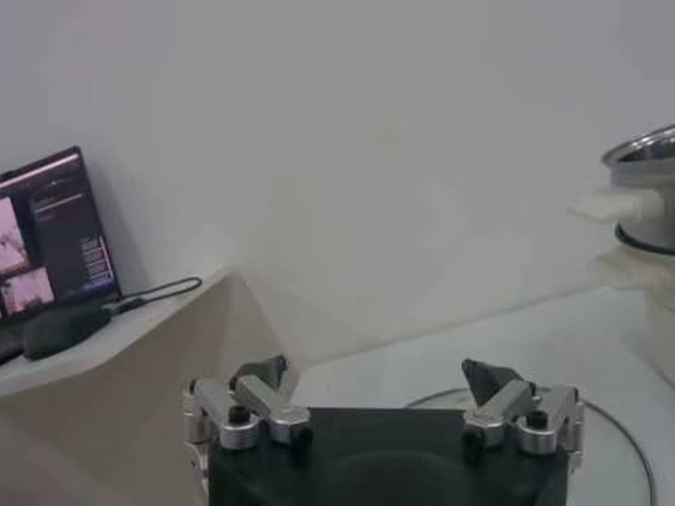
the point at <289, 140> compared to the point at <109, 323>, nearer - the point at <109, 323>
farther item, the point at <430, 190> vs the point at <10, 164> - the point at <10, 164>
the point at <498, 323> camera distance - 26 inches
viewer distance to the point at <606, 107> - 24 inches
